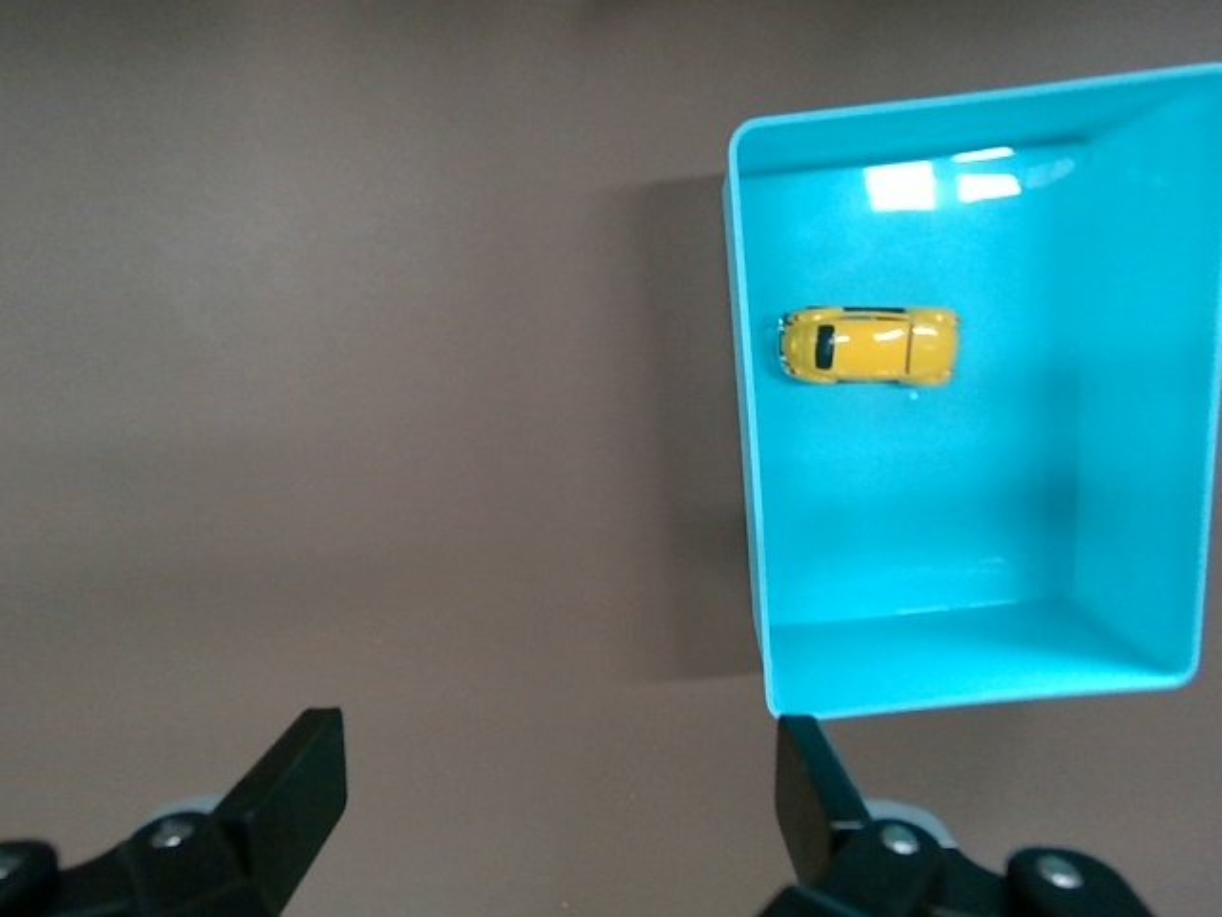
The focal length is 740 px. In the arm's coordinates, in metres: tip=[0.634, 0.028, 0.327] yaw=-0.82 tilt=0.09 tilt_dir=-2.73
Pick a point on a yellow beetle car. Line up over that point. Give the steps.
Yellow beetle car: at (829, 342)
Spot straight below the gripper: (608, 453)
Error right in the picture ≈ 0.133 m
Error up in the picture ≈ 0.073 m
Picture right, in the arm's axes = (cos(yaw), sin(yaw)) = (cos(-0.82), sin(-0.82)) = (0.682, -0.731)
Picture up, in the arm's axes = (-sin(yaw), cos(yaw)) = (0.731, 0.682)
Move = error right × picture right + error up × picture up = 0.133 × (0.682, -0.731) + 0.073 × (0.731, 0.682) = (0.144, -0.047) m
New position = tip + move = (0.634, 0.028) + (0.144, -0.047) = (0.778, -0.019) m
Length of the move = √(0.144² + (-0.047)²) = 0.151 m
Lined up to begin with (within 0.02 m)? 0.151 ≥ 0.02, so no
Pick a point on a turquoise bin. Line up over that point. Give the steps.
Turquoise bin: at (990, 535)
Spot straight below the gripper: (608, 453)
Error right in the picture ≈ 0.258 m
Error up in the picture ≈ -0.058 m
Picture right, in the arm's axes = (cos(yaw), sin(yaw)) = (cos(-0.82), sin(-0.82)) = (0.682, -0.731)
Picture up, in the arm's axes = (-sin(yaw), cos(yaw)) = (0.731, 0.682)
Move = error right × picture right + error up × picture up = 0.258 × (0.682, -0.731) + (-0.058) × (0.731, 0.682) = (0.134, -0.228) m
New position = tip + move = (0.634, 0.028) + (0.134, -0.228) = (0.768, -0.200) m
Length of the move = √(0.134² + (-0.228)²) = 0.264 m
Lined up to begin with (within 0.02 m)? 0.264 ≥ 0.02, so no
